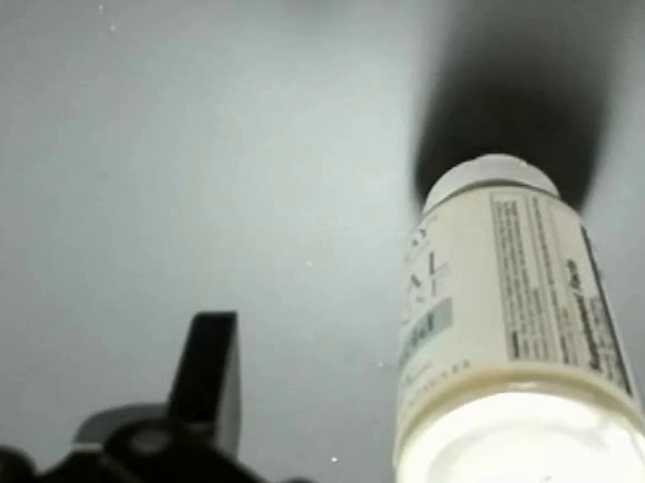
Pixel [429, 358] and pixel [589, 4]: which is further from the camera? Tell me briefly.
Farther: pixel [589, 4]
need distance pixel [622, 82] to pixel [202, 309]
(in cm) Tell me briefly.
Around 14.1 centimeters.
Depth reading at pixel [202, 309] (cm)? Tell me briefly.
Roughly 30.1 centimeters from the viewpoint.
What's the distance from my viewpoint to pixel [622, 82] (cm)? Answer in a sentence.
The depth is 25.2 centimeters.
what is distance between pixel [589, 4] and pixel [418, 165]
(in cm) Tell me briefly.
About 6.2 centimeters, straight-line.
